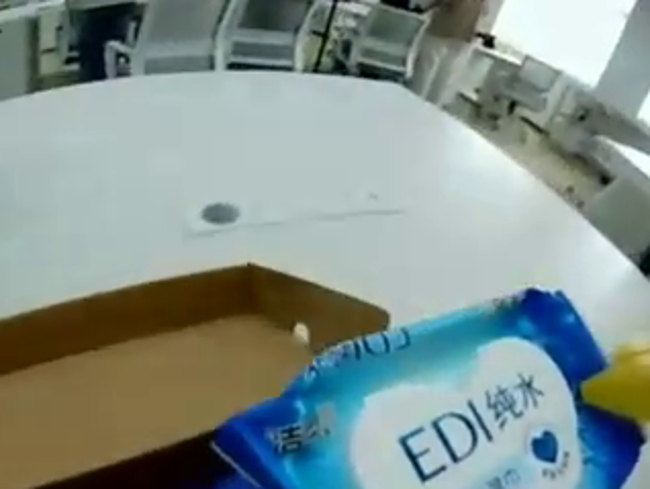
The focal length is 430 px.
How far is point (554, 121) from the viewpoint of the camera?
4142 mm

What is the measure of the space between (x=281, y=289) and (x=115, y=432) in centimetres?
15.9

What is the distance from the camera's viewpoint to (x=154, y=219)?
43.7cm

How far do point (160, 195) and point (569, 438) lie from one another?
0.46m

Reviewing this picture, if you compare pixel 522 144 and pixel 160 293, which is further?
pixel 522 144

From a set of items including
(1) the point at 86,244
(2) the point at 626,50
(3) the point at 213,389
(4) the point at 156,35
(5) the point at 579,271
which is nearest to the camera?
(3) the point at 213,389

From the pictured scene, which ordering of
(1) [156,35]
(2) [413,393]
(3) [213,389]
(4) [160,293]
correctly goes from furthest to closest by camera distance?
(1) [156,35] > (4) [160,293] > (3) [213,389] > (2) [413,393]

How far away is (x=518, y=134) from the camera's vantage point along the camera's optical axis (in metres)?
4.11

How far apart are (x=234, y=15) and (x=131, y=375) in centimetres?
215.1

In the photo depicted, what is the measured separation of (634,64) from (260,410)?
5.06m

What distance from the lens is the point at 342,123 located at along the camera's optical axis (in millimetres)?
783

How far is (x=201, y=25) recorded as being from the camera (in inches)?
72.71

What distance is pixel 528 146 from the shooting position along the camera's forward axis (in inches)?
152.13

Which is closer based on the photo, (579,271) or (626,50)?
(579,271)

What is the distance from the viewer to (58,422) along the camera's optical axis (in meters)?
0.18

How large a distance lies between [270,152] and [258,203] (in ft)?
0.48

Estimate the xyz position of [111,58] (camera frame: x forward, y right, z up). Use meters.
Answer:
(1.876, -1.065, 1.011)

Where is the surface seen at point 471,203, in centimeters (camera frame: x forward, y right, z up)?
(63.9, 22.2, 6.9)

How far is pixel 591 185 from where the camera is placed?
359.0cm

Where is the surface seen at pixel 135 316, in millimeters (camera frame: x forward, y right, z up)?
(295, -140, -48)

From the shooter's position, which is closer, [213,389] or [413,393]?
[413,393]

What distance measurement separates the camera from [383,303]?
40.7 cm

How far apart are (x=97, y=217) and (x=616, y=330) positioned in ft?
2.16
